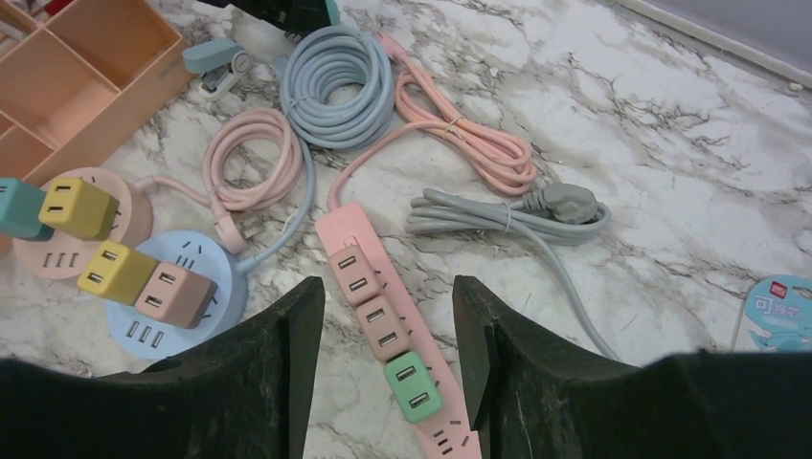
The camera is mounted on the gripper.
Question: If the image were wrongly displayed as its mirror image, which way would one look from the teal plug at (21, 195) to find the round blue socket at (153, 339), right or left?
(A) left (B) right
Answer: A

Question: Reading the camera's view from left to right, is the gripper reached before the teal plug?
(A) yes (B) no
Answer: B

Question: Suppose a robot drags the round blue socket a little to the right. Relative to the image, is that toward the centre or away from the centre?
(A) away from the centre (B) toward the centre
Answer: B

Question: Were the photo printed and hung upside down on a wall, which of the teal plug or the round blue socket would be seen nearer the ceiling?
(A) the round blue socket (B) the teal plug
Answer: A

